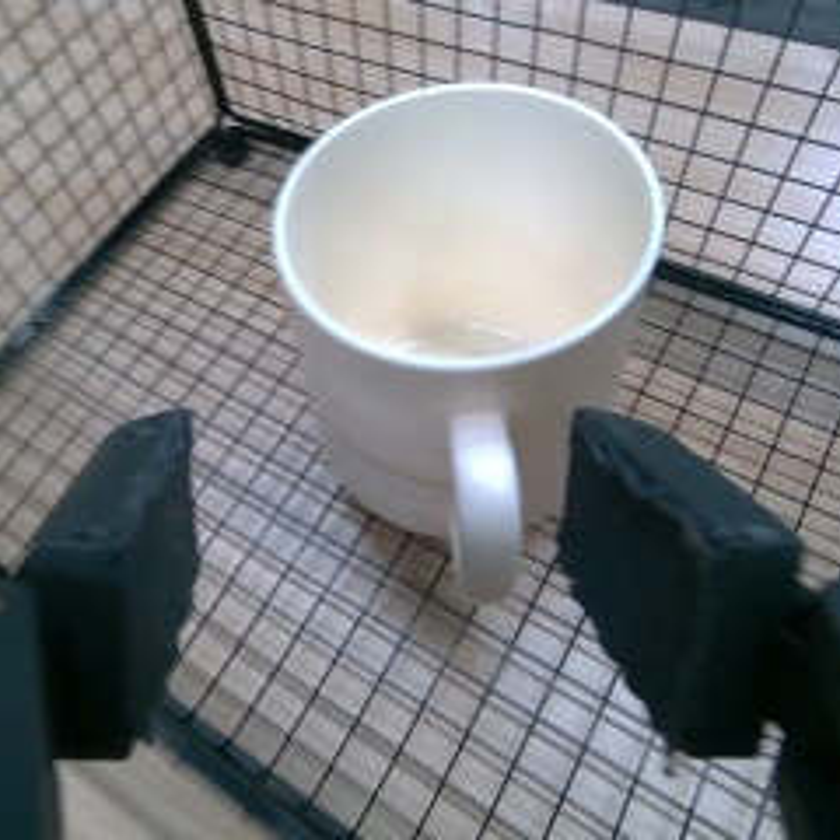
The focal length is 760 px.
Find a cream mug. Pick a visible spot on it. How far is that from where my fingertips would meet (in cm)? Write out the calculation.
Where the fingertips would meet: at (377, 463), depth ≈ 11.2 cm
Cream mug: at (470, 299), depth ≈ 23.0 cm
Forward = object depth - fingertip depth = 23.0 - 11.2 = 11.8 cm
Right of the fingertips ≈ 3.7 cm
Down from the fingertips ≈ -4.3 cm
Straight-line distance = √(forward² + right² + down²) = √(11.8² + 3.7² + (-4.3)²) = 13.1 cm
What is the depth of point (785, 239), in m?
0.257
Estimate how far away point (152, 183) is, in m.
0.328
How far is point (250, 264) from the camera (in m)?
0.294
